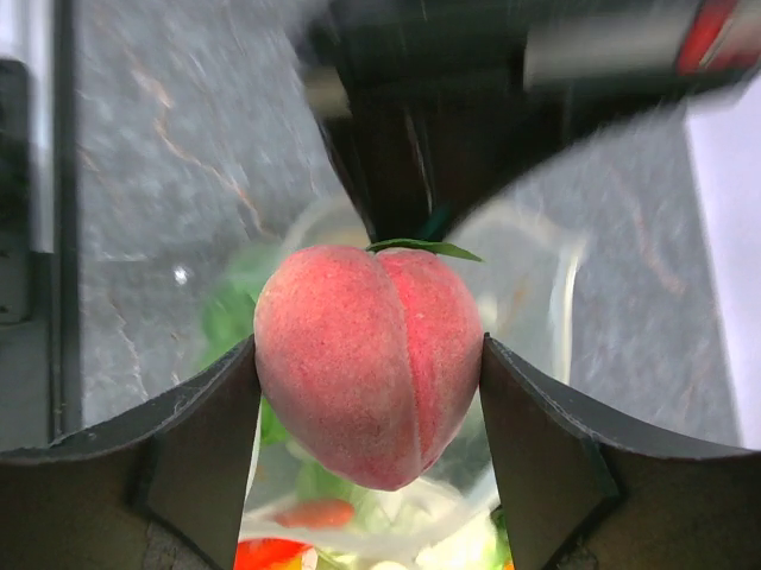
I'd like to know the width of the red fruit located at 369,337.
63 millimetres
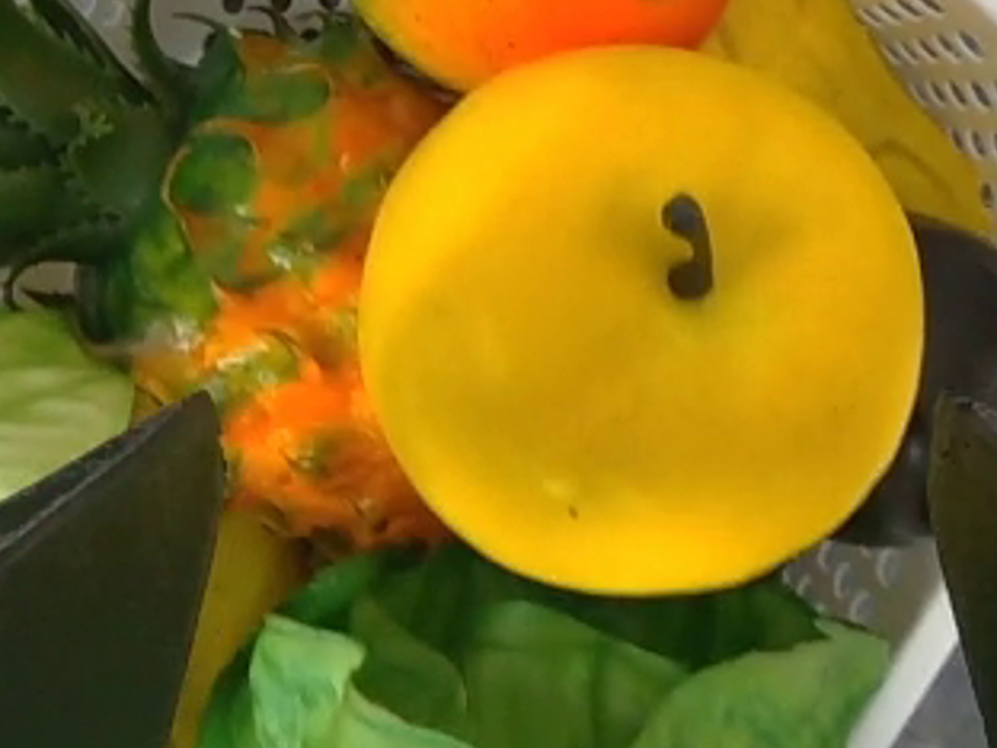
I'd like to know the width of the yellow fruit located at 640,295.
74 millimetres
